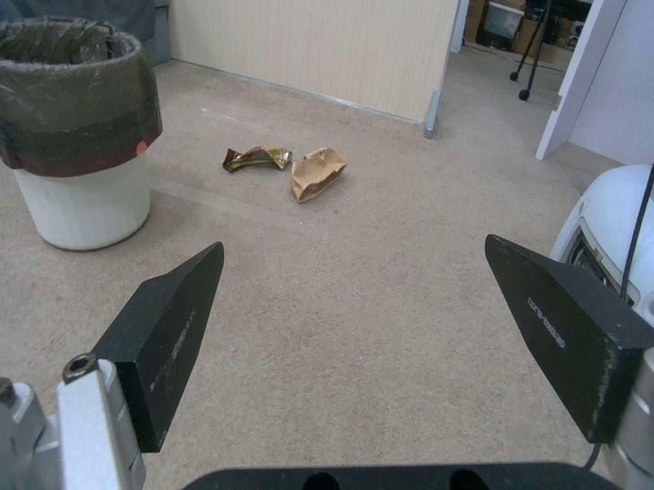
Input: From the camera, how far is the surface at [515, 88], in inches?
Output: about 93.4 inches
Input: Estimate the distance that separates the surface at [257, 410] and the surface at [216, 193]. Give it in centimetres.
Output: about 50.6 centimetres
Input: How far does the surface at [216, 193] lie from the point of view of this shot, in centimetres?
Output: about 85.3 centimetres
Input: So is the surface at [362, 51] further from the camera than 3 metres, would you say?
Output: no
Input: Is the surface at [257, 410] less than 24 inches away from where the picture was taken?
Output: yes
